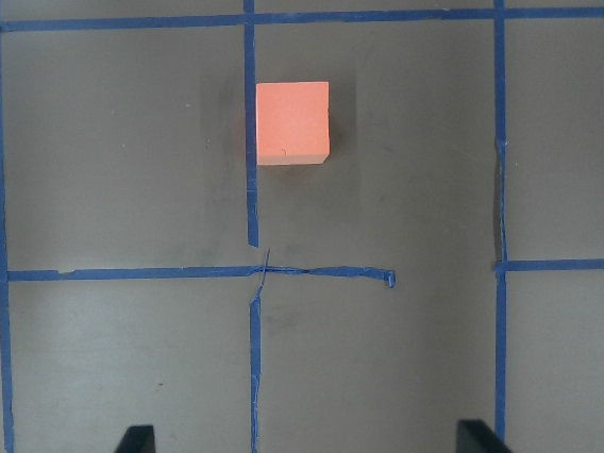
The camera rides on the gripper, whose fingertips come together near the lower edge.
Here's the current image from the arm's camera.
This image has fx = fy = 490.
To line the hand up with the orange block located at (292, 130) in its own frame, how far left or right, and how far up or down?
right: 0.3 in, up: 5.4 in

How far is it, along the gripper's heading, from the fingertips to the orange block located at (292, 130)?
10.6 in

